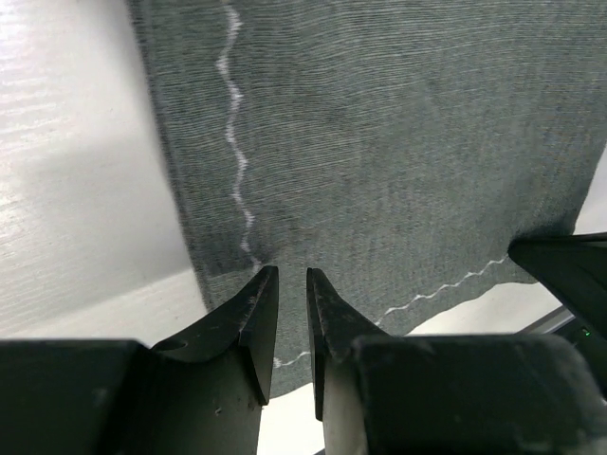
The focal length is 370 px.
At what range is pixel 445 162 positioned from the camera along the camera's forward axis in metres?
0.191

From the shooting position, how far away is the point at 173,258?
0.149 meters

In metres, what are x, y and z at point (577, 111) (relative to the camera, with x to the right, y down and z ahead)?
(0.164, -0.073, 0.222)

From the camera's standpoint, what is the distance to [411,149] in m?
0.176

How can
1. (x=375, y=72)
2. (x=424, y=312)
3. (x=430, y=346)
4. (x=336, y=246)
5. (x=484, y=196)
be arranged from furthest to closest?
(x=424, y=312) → (x=484, y=196) → (x=336, y=246) → (x=375, y=72) → (x=430, y=346)

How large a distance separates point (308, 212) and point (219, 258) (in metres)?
0.044

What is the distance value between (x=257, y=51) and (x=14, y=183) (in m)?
0.086

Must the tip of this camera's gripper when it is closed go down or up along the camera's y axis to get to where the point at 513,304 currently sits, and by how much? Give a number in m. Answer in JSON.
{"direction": "down", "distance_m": 0.049}

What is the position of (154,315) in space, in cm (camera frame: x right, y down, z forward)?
(-6.5, 3.5, 15.8)

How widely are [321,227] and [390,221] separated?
0.043 meters

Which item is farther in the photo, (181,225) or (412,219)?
(412,219)

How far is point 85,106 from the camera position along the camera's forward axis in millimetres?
110

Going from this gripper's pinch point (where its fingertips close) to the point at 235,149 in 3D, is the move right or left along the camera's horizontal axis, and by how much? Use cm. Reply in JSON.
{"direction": "left", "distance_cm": 2.0}

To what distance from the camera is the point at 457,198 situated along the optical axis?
21.0cm

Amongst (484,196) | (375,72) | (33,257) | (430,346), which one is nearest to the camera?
(430,346)

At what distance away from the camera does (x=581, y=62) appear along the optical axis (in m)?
0.202

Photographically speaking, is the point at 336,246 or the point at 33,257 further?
the point at 336,246

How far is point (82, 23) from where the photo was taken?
100 millimetres

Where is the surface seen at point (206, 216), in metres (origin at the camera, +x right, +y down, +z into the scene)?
(-0.039, -0.006, 0.145)

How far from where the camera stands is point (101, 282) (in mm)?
140

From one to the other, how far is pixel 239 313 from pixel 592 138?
0.268m

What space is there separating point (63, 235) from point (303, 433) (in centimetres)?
22.3

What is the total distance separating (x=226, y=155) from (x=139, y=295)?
68mm

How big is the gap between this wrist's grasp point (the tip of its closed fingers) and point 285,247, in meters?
0.023

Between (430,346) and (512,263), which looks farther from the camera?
(512,263)

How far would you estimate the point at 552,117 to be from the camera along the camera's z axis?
0.213m

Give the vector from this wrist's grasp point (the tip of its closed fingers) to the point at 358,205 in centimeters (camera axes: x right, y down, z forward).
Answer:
(3.1, -2.9, 2.9)
